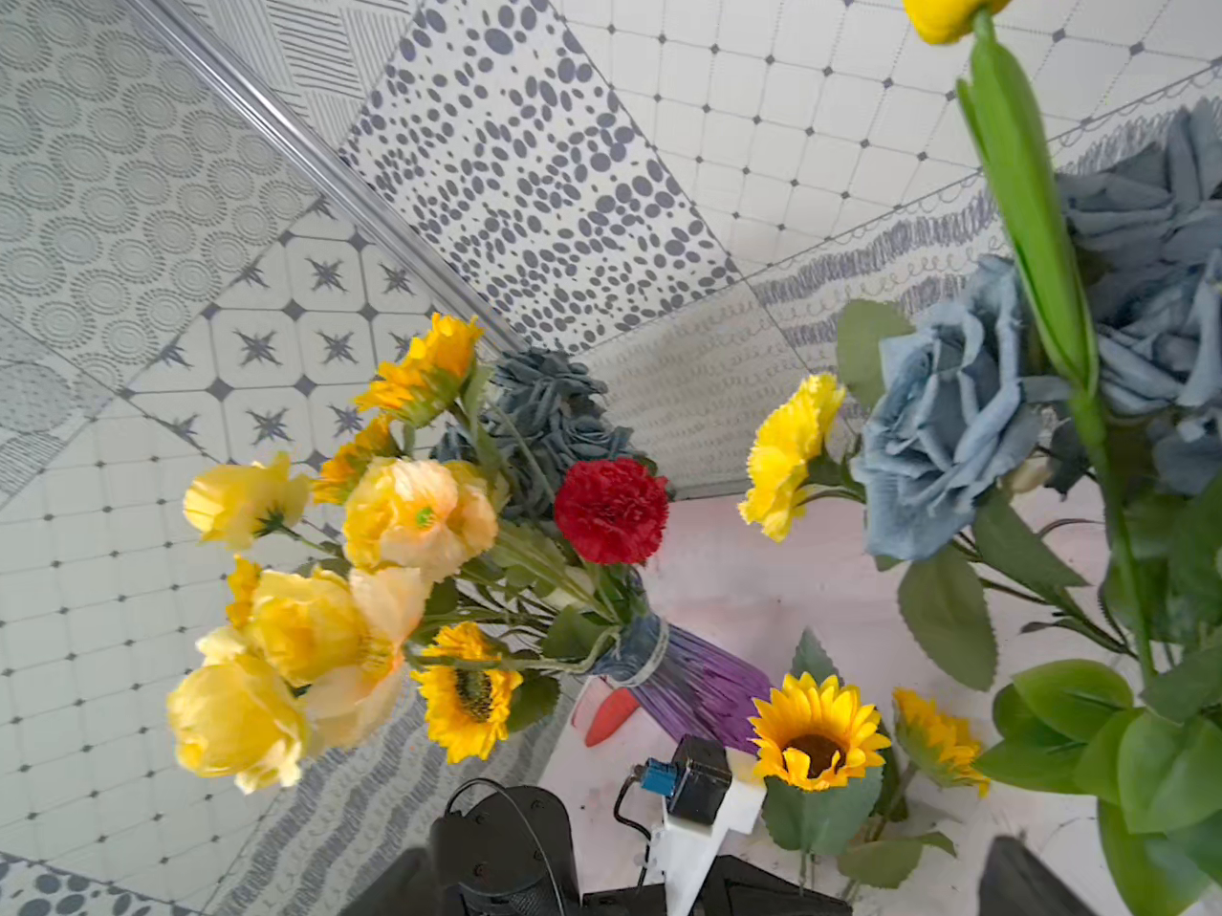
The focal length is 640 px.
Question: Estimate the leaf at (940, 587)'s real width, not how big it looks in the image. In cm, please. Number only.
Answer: 2.7

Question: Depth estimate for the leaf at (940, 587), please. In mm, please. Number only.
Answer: 223

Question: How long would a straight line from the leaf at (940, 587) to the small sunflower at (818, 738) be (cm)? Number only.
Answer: 14.1

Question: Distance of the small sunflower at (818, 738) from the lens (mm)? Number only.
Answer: 333

